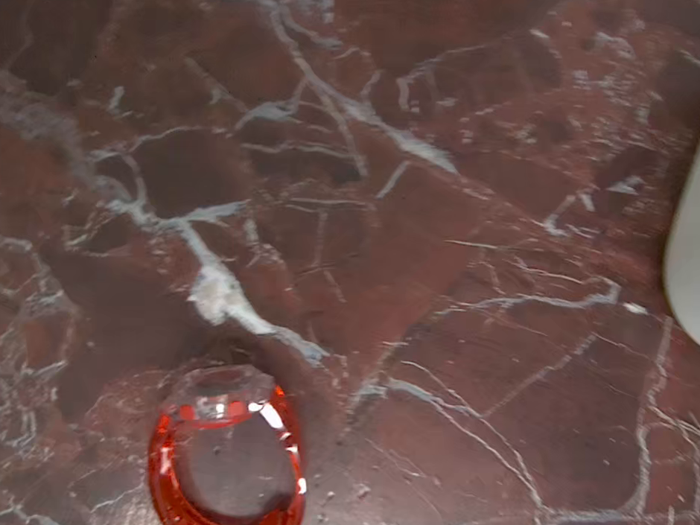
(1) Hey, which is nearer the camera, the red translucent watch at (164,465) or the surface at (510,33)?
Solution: the red translucent watch at (164,465)
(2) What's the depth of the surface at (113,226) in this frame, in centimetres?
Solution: 22.4 cm
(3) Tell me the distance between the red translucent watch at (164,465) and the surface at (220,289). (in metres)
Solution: 0.073 m
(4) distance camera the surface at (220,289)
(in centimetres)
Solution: 22.6 cm
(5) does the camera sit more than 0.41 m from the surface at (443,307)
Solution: no
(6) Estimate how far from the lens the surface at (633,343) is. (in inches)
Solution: 9.6 in
